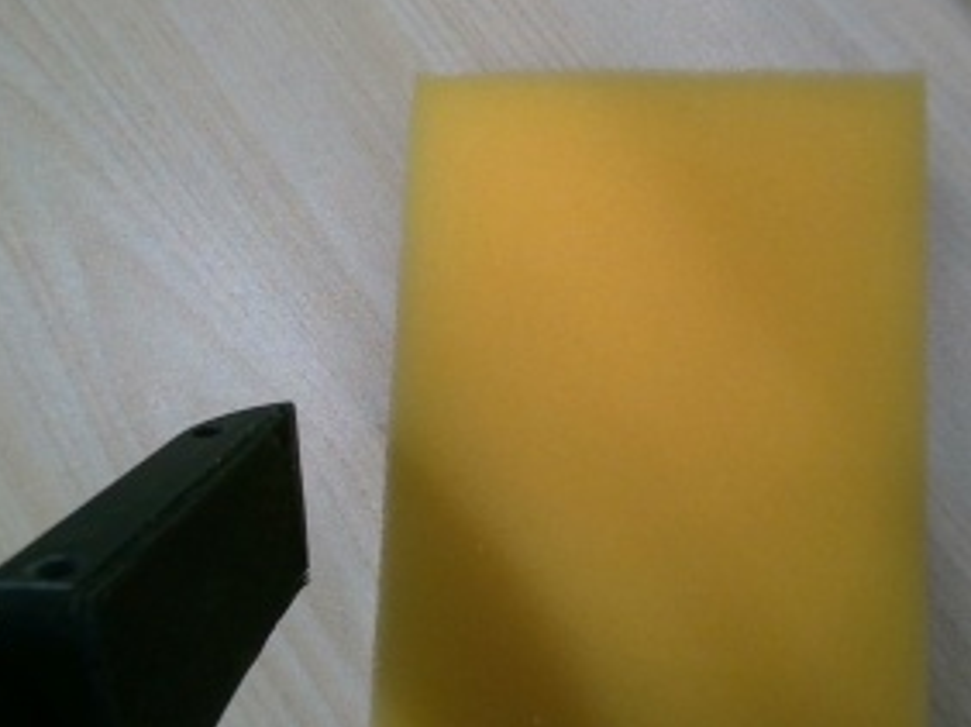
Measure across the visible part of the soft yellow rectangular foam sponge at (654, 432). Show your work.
Physical size: about 6.6 cm
Edge pixels: (394, 432), (921, 432)
Apparent size = 921 - 394 = 527 px
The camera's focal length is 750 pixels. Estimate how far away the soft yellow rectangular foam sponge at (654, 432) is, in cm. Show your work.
Distance from the camera = focal length * physical size / apparent size = 750 * 6.6 / 527 = 9.4 cm
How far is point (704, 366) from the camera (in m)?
0.094
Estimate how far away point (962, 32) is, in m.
0.126
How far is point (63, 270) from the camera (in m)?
0.139
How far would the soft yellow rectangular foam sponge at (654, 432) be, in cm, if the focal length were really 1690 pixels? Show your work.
Distance from the camera = focal length * physical size / apparent size = 1690 * 6.6 / 527 = 21.2 cm
